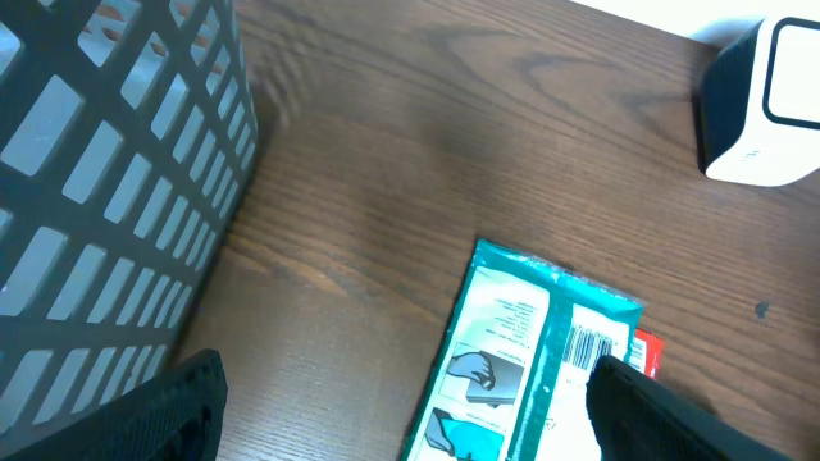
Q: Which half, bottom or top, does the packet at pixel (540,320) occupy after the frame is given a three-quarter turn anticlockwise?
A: Bottom
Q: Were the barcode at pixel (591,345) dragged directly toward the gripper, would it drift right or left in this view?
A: Left
